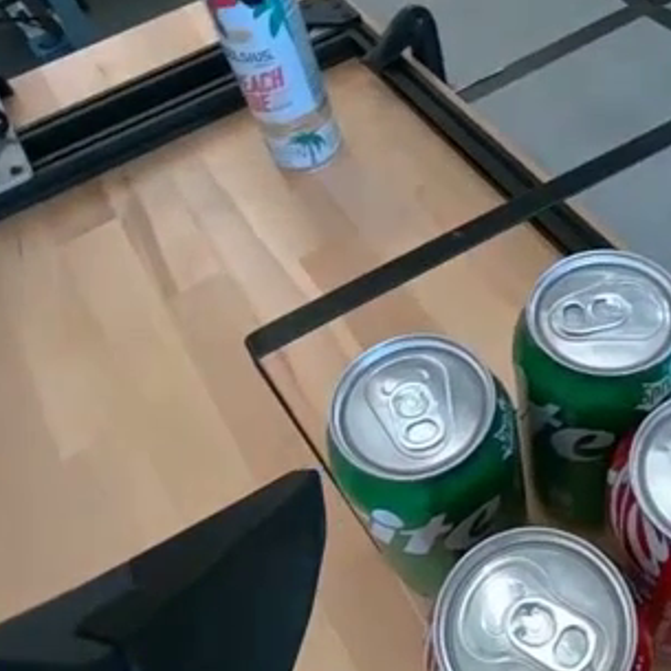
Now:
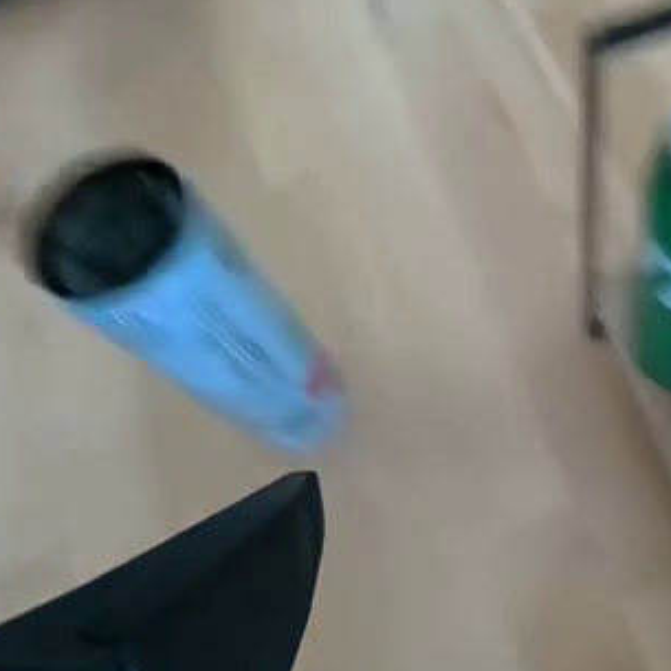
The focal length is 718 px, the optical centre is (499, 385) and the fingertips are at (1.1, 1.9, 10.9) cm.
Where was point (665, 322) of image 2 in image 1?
[391, 551]
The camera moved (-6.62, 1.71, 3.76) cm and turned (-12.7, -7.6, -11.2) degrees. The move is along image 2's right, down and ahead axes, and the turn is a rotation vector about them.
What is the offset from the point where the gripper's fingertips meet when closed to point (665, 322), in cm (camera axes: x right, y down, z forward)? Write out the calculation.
In image 1: (391, 551)
Lens distortion: small
Corrected for the turn = (391, 551) rotated by (12.7, 7.6, 11.2) degrees = (474, 375)
Shift in x = 474 - 665 = -191 px
Pixels from centre = 474 - 499 = -25 px
Depth = (focal length · move right - pixels from centre · move ahead) / shift = (718 · (-6.62) - (-25) · 3.76) / (-191) = (-4753.16 - (-94)) / (-191) = -4659.16 / (-191) = 24.4 cm
Right of the camera = (x - centre x) · depth / focal length = (665 - 499) · 24.4 / 718 = 5.6 cm
Down from the camera = (y - centre y) · depth / focal length = (322 - 385) · 24.4 / 718 = -2.1 cm
Offset = (right, down, depth) - fingertips = (5.6, -2.1, 24.4) - (1.1, 1.9, 10.9) = (4.5, -4.0, 13.5) cm
Would closing now pinch that exact spot? no
